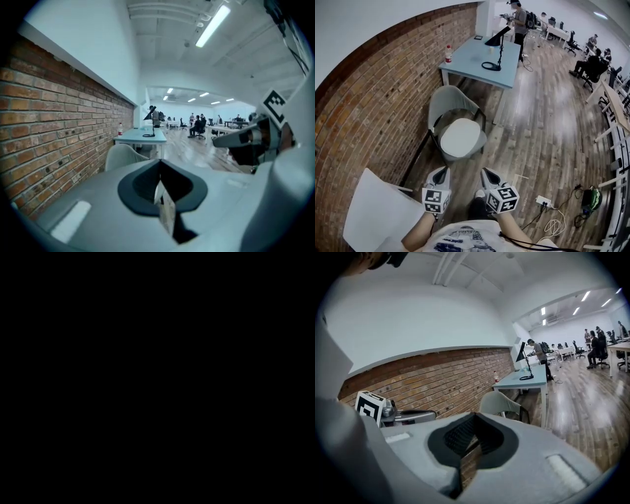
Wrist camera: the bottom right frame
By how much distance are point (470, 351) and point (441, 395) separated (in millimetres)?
735

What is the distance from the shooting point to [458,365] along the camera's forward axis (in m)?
0.929

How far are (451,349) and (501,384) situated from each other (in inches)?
34.46

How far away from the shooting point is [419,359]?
66.2cm

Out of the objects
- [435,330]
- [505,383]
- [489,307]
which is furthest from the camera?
[489,307]

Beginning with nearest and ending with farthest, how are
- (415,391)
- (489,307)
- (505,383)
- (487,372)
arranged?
(415,391) < (505,383) < (487,372) < (489,307)

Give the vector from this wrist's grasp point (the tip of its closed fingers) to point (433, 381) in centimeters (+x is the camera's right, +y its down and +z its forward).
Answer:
(-41.3, 0.4, 61.9)

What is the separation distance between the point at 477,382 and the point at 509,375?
931mm

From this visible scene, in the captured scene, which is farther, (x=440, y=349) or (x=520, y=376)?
(x=520, y=376)

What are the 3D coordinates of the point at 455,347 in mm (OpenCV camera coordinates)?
(-212, -341, 840)

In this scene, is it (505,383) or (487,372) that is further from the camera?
(487,372)

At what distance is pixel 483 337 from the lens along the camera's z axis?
1123 mm

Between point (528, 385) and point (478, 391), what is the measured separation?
662mm

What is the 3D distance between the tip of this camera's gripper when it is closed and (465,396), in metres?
0.847

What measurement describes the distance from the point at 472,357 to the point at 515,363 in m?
1.447

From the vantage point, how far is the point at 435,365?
76.1 centimetres

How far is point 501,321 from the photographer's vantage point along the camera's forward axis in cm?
173.2

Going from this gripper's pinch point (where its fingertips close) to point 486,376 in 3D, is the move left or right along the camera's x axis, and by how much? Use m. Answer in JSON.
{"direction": "right", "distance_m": 0.216}

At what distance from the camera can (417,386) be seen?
61.9 cm

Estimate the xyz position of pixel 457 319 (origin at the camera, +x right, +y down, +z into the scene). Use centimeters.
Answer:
(-22.1, -79.7, 87.5)

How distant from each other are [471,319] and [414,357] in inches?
39.65

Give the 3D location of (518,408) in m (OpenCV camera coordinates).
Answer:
(0.456, 0.332, 0.657)

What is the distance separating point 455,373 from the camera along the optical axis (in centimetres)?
89.4

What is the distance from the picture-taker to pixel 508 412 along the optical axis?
1427 mm

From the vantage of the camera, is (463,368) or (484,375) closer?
(463,368)

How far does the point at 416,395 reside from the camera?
23.66 inches

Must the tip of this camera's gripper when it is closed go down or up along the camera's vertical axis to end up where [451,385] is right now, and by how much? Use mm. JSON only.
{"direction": "down", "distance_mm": 55}
